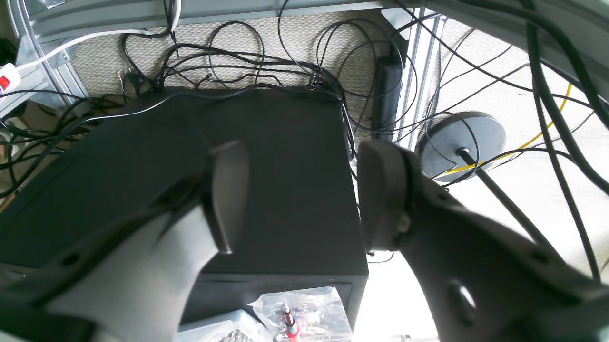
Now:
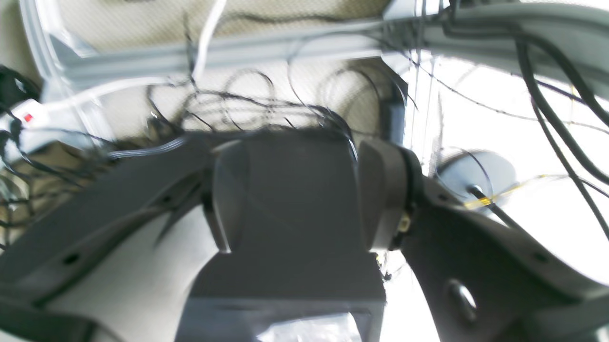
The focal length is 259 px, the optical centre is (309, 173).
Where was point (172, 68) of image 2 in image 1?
[148, 18]
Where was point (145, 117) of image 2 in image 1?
[120, 71]
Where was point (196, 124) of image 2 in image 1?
[178, 81]
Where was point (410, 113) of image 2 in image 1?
[407, 75]
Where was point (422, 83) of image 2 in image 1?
[422, 42]
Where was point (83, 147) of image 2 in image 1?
[57, 106]
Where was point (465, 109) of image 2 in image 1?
[463, 71]
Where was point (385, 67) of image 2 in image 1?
[383, 21]
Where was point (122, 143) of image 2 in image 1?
[97, 100]
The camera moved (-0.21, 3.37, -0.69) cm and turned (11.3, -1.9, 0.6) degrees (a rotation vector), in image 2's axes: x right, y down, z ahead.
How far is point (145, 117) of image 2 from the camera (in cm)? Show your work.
Match in image 1: (120, 71)
Lens distortion: small
With the camera's turn undone = (120, 71) rotated by (-11.3, 1.9, -0.6) degrees = (142, 130)
Parallax in y = 130 − 117 = 13 px
Pixels from centre = 130 − 173 = -43 px
Depth = (focal length × move down − pixels from centre × move ahead) ÷ parallax = (259 × 3.37 − (-43) × (-0.69)) ÷ 13 = (872.83 − 29.67) ÷ 13 = 843.16 ÷ 13 = 64.9 cm
